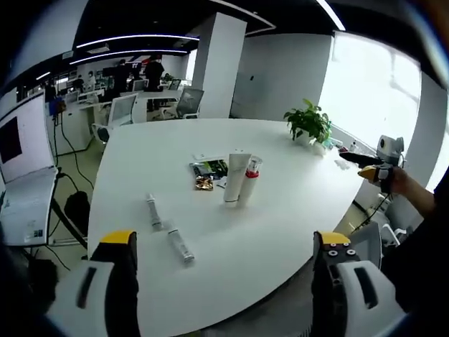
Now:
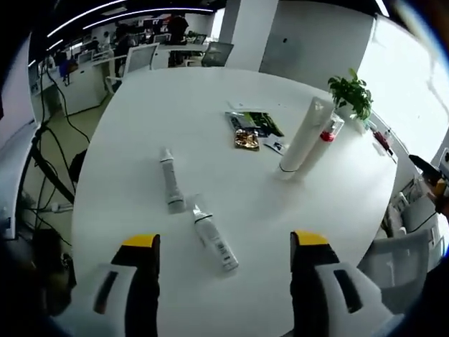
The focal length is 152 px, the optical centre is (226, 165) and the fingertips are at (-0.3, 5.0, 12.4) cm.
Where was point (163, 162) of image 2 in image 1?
[148, 201]
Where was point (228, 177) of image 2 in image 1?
[190, 209]
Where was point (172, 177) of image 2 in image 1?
[154, 210]
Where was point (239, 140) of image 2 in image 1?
[198, 184]
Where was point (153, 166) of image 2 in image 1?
[141, 204]
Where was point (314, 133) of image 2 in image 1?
[238, 175]
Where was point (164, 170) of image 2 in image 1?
[149, 206]
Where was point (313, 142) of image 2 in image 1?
[240, 181]
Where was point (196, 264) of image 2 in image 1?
[169, 259]
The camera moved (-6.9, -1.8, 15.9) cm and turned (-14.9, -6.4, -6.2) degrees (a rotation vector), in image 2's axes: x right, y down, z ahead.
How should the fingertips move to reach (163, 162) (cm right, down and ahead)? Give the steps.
Match in image 1: (148, 201)
Lens distortion: too large to triangulate
Depth by eye ≈ 25.3 cm
Right of the camera ≈ -11.1 cm
Down from the camera ≈ -0.5 cm
Offset = (right, down, depth) − fingertips = (-11.1, -0.5, 25.3) − (-0.3, 5.0, 12.4) = (-10.8, -5.5, 12.9) cm
If I closed now, would that point be between the fingertips? no
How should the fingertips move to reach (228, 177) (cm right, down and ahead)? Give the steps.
Match in image 1: (190, 209)
Lens distortion: too large to triangulate
Depth by eye ≈ 29.0 cm
Right of the camera = (x − centre x) × depth ÷ focal length = (228 − 226) × 29.0 ÷ 152 = 0.4 cm
Down from the camera = (y − centre y) × depth ÷ focal length = (177 − 165) × 29.0 ÷ 152 = 2.3 cm
Offset = (right, down, depth) − fingertips = (0.4, 2.3, 29.0) − (-0.3, 5.0, 12.4) = (0.7, -2.7, 16.6) cm
If I closed now, would that point be between the fingertips? no
